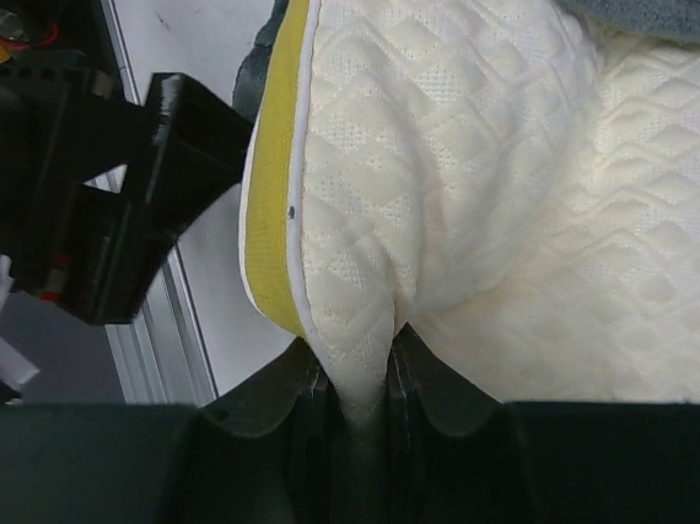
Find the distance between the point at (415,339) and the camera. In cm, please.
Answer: 11.7 centimetres
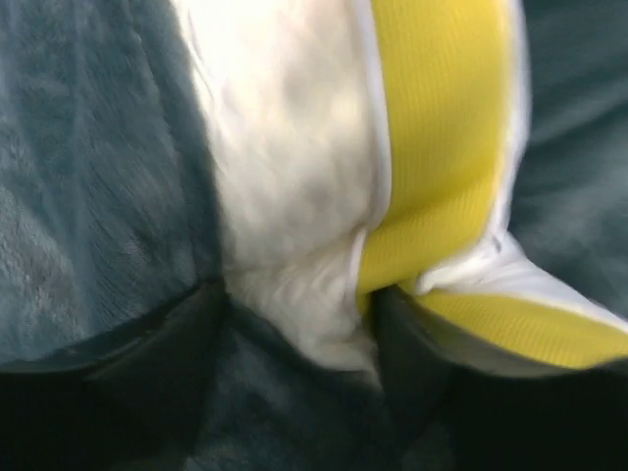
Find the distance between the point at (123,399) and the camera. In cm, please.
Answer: 7.3 centimetres
